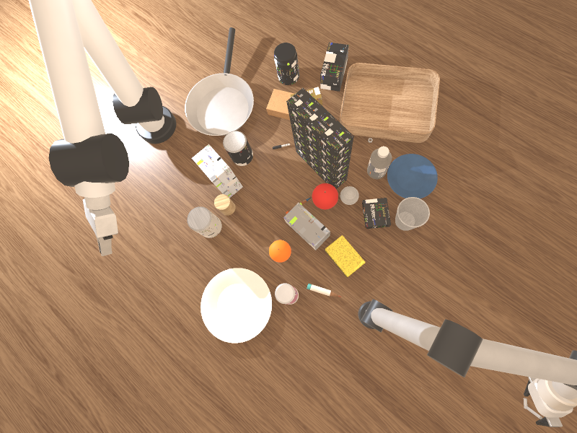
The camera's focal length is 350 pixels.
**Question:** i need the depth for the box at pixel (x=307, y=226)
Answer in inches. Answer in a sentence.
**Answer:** Measured from the camera, the box at pixel (x=307, y=226) is 39.8 in away.

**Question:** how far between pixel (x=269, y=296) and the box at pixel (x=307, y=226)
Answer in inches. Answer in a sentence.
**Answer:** Measured in 3D, the distance from pixel (x=269, y=296) to the box at pixel (x=307, y=226) is 9.3 in.

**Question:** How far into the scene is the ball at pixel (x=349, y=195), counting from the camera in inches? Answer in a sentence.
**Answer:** The photo places the ball at pixel (x=349, y=195) at a depth of 40.5 in.

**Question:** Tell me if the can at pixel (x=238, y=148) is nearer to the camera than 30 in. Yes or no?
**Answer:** no

